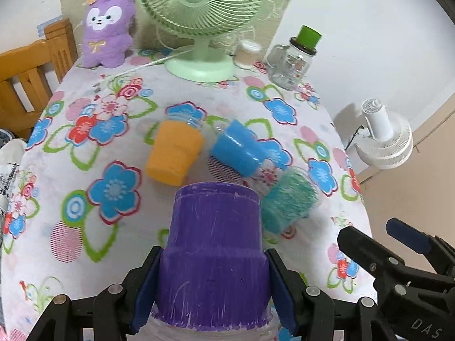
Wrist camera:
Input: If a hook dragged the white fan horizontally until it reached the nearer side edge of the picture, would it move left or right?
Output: Right
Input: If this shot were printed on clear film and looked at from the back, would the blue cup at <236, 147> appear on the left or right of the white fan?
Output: Right
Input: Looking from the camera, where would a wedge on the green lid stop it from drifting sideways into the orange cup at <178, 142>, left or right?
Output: Left
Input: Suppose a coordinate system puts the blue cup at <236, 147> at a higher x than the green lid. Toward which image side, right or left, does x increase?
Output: Left
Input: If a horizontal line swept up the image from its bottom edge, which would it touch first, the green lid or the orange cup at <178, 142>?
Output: The orange cup
